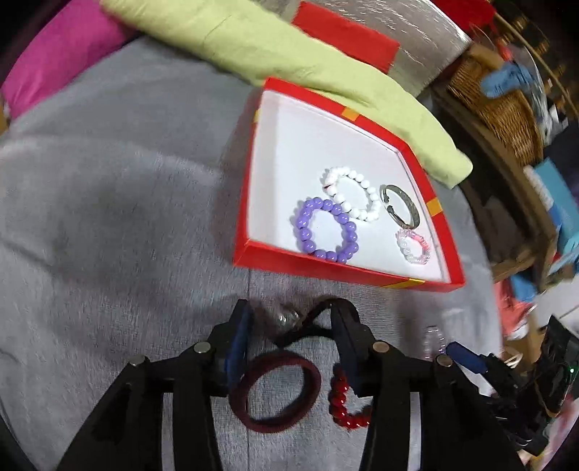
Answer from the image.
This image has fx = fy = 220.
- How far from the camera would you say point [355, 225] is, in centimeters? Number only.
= 17.8
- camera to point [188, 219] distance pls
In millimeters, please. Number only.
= 134
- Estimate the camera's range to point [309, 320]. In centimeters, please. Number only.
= 13.8
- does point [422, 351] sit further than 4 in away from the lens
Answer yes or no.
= yes
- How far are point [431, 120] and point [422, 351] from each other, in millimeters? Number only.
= 499
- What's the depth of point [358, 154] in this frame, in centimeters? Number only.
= 26.4
